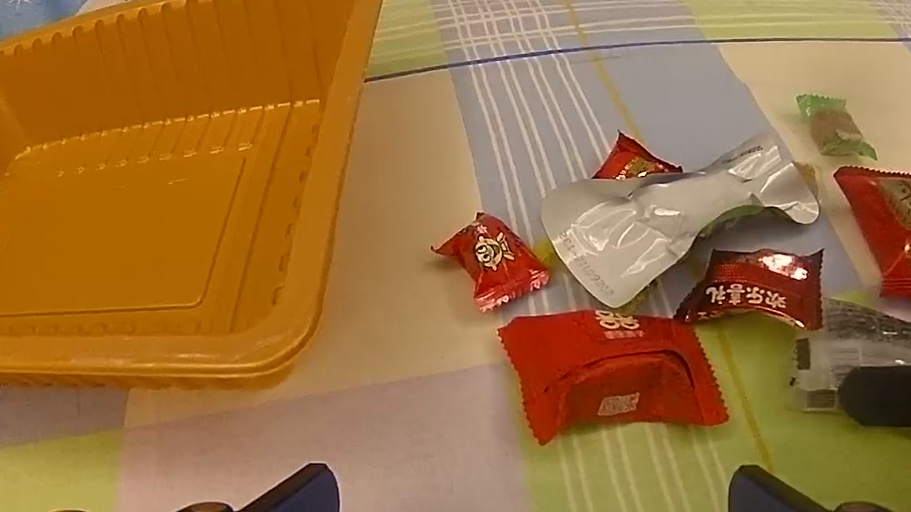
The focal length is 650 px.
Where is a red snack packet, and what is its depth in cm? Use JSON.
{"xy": [587, 366], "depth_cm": 19.2}
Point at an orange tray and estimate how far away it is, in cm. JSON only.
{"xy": [113, 201], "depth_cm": 26.2}
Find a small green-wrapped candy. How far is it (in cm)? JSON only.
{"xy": [834, 131], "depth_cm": 27.7}
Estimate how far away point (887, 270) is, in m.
0.226
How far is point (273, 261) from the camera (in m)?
0.242
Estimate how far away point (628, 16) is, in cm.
34.3
